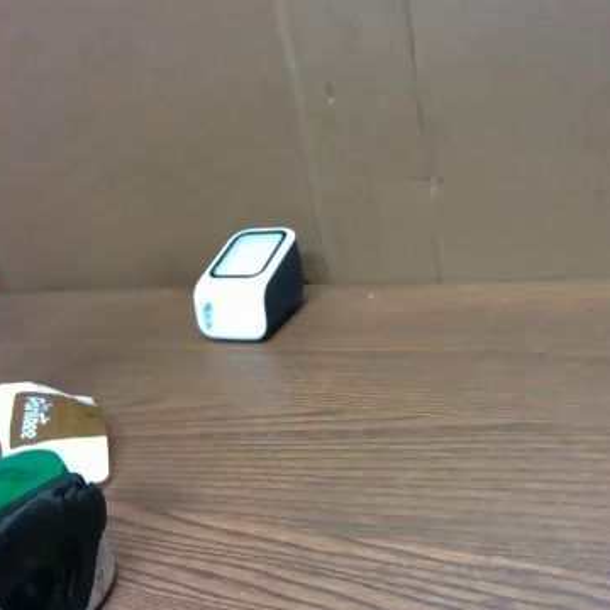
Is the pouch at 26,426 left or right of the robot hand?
Left.
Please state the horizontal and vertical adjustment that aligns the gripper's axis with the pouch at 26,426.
Go 0.270 m left and 0.182 m down.
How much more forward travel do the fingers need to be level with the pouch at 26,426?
0.259 m ahead.
